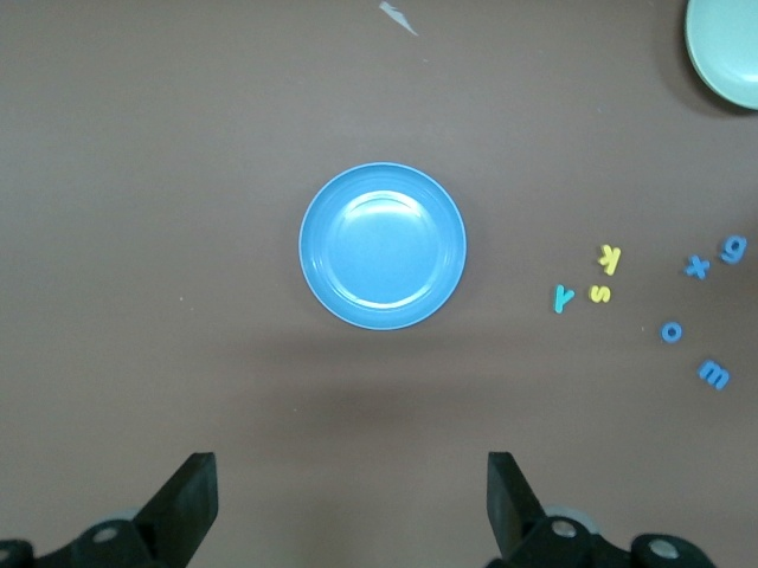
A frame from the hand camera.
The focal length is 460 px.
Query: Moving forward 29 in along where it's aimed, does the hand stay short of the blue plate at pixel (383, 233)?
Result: no
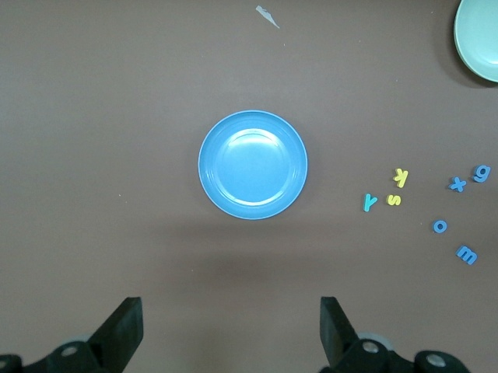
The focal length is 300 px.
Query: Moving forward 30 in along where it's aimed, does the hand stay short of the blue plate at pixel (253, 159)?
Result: no
